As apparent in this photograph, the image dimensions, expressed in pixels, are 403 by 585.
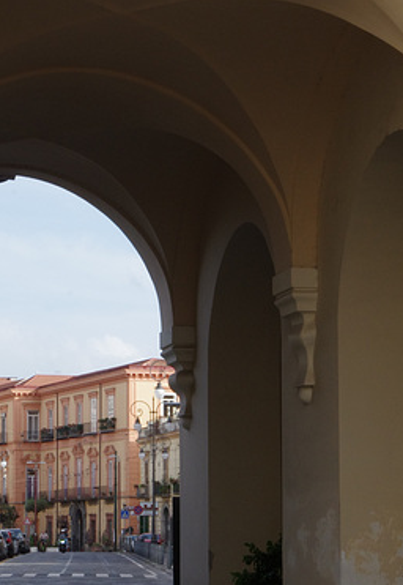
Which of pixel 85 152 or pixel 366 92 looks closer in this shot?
pixel 366 92

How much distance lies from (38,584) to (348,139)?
82.9 feet

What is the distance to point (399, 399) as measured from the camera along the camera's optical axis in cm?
1399

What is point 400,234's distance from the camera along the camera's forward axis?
554 inches

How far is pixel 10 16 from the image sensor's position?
13.6 m

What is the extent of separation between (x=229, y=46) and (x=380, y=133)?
1838 mm

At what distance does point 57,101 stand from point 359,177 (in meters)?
4.30

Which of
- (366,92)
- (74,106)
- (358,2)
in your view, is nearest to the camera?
(358,2)

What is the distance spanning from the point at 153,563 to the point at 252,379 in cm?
4069

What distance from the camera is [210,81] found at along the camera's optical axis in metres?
14.6

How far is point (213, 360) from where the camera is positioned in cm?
1897

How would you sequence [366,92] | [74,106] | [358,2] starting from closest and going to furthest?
[358,2], [366,92], [74,106]

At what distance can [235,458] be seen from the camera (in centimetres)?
1870

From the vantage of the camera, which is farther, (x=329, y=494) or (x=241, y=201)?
(x=241, y=201)

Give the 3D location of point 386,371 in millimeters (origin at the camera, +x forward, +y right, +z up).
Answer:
(14005, 1740, -741)

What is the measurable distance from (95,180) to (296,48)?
18.1ft

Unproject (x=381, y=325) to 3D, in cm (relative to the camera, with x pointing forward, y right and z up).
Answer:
(1405, 170, -31)

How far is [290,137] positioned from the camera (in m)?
14.7

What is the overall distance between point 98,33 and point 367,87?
2.62 meters

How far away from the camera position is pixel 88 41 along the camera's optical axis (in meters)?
14.4

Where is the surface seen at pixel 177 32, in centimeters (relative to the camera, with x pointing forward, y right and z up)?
(1403, -23, 245)

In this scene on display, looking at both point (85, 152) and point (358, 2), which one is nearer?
point (358, 2)

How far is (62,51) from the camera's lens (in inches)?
578
